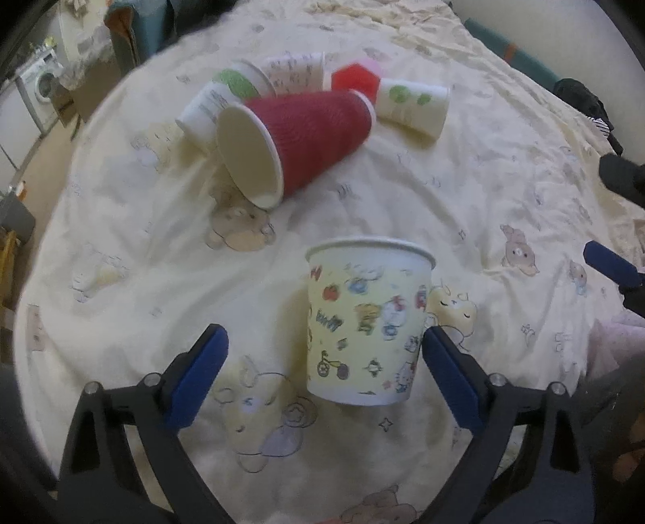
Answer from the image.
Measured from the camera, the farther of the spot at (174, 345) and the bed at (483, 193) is the bed at (483, 193).
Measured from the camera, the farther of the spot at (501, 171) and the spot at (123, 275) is the spot at (501, 171).
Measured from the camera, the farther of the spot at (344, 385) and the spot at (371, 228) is the spot at (371, 228).
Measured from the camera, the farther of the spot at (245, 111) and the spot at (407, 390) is the spot at (245, 111).
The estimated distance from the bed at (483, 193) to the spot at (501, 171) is eight centimetres.
